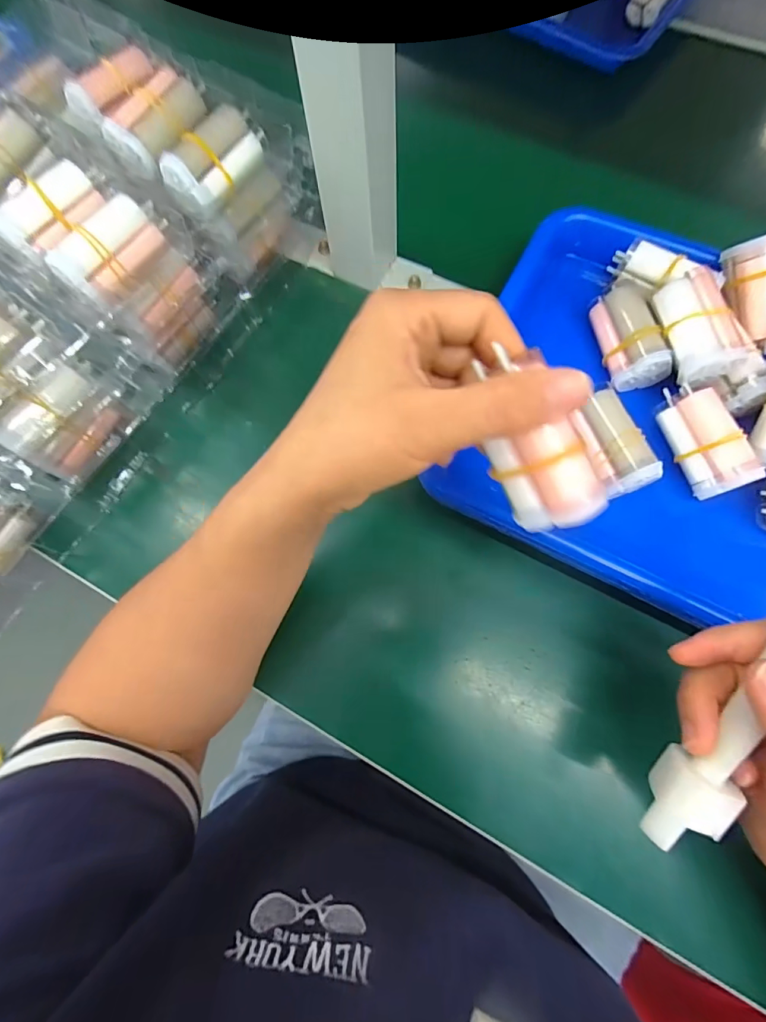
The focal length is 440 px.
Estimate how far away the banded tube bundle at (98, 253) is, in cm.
25.2
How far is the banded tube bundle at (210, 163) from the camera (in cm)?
27.3
